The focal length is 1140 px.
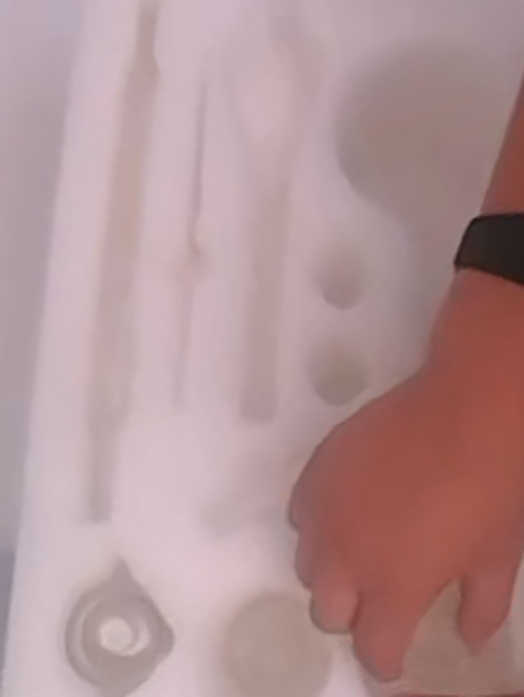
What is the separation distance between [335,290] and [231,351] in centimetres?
6.3

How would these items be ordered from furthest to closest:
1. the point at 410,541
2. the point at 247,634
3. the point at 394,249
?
1. the point at 247,634
2. the point at 394,249
3. the point at 410,541

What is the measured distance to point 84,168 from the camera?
25.09 inches

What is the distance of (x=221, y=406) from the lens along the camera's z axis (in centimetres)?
58.5

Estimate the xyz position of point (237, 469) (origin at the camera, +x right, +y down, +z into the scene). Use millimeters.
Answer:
(-12, 61, 582)

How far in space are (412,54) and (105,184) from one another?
189 mm

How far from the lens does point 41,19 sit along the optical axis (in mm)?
813

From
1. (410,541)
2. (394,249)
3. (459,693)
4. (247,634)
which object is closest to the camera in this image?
(410,541)

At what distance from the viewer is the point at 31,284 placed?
2.742ft

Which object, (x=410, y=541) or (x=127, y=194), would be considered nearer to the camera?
(x=410, y=541)

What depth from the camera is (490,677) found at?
21.65 inches

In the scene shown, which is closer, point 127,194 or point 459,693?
point 459,693

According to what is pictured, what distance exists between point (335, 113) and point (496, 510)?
0.248 meters

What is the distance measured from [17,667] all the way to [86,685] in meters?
0.035

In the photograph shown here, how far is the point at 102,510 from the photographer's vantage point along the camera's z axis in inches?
23.65

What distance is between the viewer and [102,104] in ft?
2.092

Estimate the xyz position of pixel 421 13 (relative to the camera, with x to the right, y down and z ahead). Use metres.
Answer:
(0.089, -0.189, 0.629)

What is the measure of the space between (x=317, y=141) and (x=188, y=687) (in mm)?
290

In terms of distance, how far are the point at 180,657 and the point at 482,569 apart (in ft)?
0.513

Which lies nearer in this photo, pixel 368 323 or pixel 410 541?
pixel 410 541

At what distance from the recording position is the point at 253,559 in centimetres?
57.5

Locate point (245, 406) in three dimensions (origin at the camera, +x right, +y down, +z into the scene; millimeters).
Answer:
(-8, 30, 585)

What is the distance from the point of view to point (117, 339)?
0.621m
